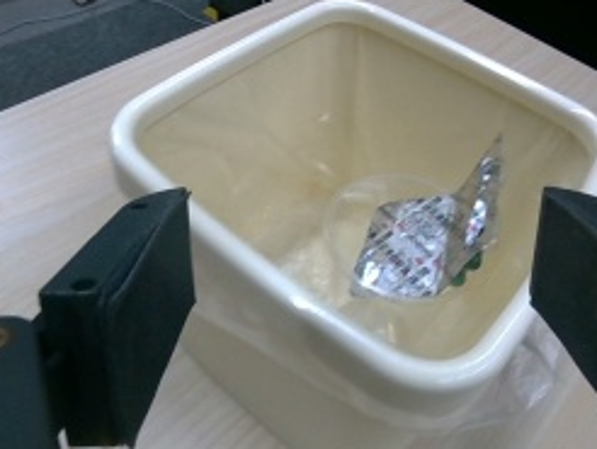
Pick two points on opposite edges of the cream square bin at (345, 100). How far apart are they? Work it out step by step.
True size ~ 14.8 cm
Edges: (114, 129), (530, 323)
Apparent size = sqrt((530 - 114)**2 + (323 - 129)**2) = 459 px
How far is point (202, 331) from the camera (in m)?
0.238
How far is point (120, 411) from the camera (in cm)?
6.9
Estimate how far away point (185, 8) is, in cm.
164.9
